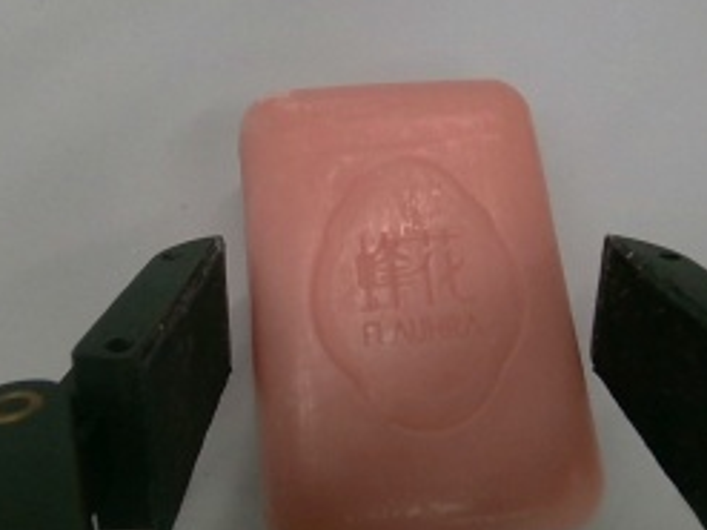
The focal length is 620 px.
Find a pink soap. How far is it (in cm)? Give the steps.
Position in the image: (416, 316)
Opposite edges: (254, 330), (567, 302)
Size in the image = sqrt((567 - 254)^2 + (330 - 302)^2) = 314 px
Actual size ≈ 5.0 cm
Depth = focal length * actual size / size in the image = 620 * 5.0 / 314 = 9.9 cm
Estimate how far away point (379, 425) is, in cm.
9.3
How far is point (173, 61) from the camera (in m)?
0.138
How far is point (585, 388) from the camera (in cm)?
9.7
